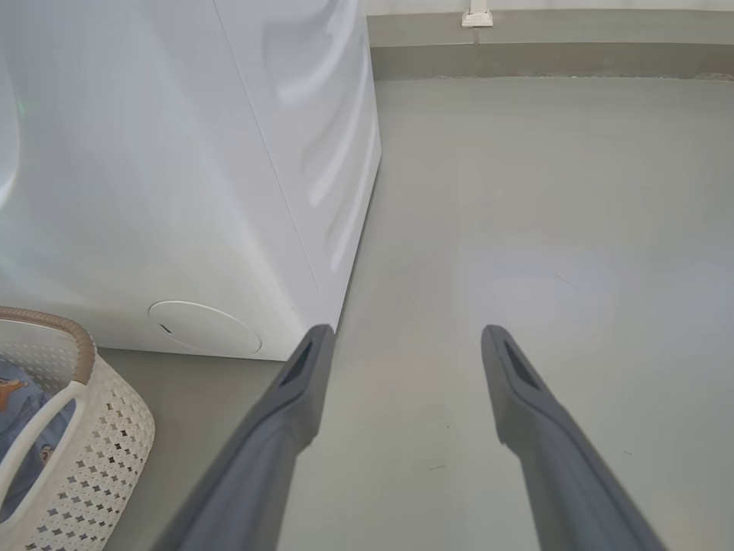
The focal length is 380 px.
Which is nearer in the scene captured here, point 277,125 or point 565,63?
point 277,125

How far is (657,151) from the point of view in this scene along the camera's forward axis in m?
0.560

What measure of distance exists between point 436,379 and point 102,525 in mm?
321

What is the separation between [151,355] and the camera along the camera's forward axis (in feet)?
1.522

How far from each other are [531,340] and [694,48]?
73.6 centimetres

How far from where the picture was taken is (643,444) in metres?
0.314

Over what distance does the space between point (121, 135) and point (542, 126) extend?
2.144 ft

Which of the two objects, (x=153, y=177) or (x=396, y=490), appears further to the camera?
(x=396, y=490)

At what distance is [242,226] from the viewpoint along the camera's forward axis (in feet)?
0.806

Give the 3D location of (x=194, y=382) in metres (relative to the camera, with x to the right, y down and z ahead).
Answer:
(-0.193, 0.120, 0.434)

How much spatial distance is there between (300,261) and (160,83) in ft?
0.558

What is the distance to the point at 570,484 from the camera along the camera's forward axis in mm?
58

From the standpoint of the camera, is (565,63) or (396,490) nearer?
(396,490)

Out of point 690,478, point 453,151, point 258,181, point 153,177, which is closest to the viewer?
point 153,177

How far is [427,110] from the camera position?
72.7 centimetres

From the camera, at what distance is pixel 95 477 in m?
0.311

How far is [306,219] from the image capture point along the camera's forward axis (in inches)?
12.92

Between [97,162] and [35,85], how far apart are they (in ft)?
0.150

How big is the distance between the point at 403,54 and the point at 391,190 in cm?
38.5

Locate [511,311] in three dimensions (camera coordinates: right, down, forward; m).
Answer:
(0.167, 0.042, 0.422)

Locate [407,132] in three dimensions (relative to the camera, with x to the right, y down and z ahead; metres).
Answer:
(0.075, -0.266, 0.690)

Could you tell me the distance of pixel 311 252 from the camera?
344 millimetres

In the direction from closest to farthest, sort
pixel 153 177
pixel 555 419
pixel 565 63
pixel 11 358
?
pixel 555 419 → pixel 153 177 → pixel 11 358 → pixel 565 63
